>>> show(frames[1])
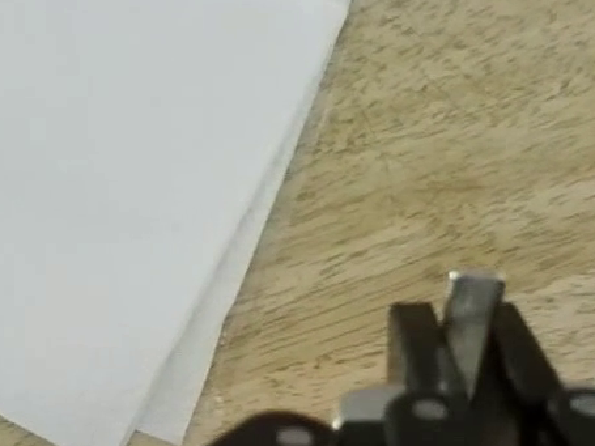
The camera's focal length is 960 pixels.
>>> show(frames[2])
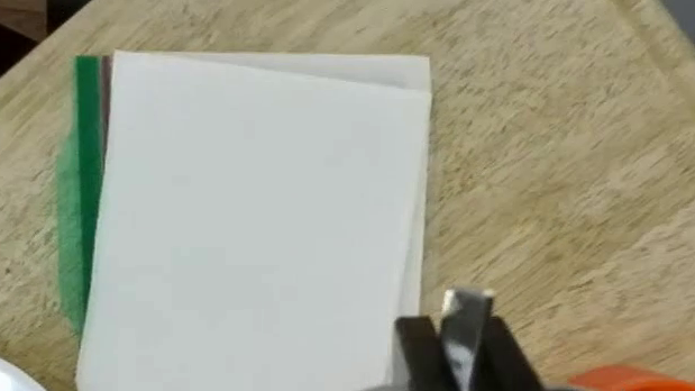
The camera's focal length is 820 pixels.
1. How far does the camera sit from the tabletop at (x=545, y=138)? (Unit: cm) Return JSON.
{"value_cm": 36.4}
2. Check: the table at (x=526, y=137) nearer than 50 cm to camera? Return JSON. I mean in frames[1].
{"value": true}
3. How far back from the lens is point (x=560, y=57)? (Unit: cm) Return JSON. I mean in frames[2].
{"value_cm": 36.4}
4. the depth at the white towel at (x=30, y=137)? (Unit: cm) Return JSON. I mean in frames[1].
{"value_cm": 30.3}
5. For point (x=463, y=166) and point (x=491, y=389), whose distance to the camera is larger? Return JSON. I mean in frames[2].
{"value": "point (x=463, y=166)"}
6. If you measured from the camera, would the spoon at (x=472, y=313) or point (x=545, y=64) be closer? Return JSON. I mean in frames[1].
{"value": "spoon at (x=472, y=313)"}
